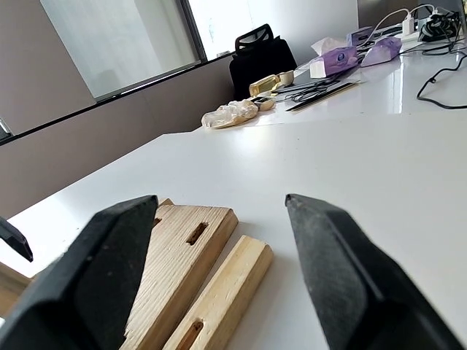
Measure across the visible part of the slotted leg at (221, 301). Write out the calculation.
True size ~ 3.8 cm
Edge pixels: (204, 289), (242, 316)
Size in the image = sqrt((242 - 204)**2 + (316 - 289)**2) = 47 px
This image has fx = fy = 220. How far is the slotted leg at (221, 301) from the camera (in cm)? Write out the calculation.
Distance = focal length * true size / size in the image = 220 * 3.8 / 47 = 17.8 cm
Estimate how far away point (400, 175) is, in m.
0.27
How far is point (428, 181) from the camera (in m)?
0.24
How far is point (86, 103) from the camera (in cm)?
132.3
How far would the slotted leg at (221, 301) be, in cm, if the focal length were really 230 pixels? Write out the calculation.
Distance = focal length * true size / size in the image = 230 * 3.8 / 47 = 18.6 cm
